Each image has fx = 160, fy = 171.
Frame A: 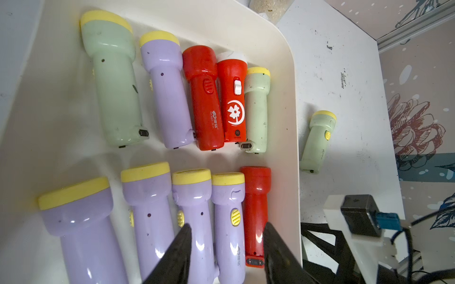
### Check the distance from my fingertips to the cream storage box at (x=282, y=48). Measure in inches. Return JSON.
{"estimate_in": 9.3}

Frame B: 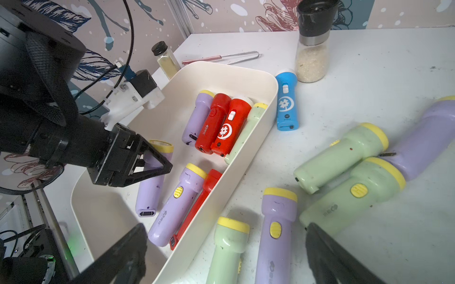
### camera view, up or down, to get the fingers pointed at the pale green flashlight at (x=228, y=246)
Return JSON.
{"estimate": "down"}

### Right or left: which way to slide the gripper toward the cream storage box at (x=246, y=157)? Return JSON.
{"estimate": "right"}

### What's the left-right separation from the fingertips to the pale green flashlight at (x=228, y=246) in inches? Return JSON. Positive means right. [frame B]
{"right_in": 0.1}

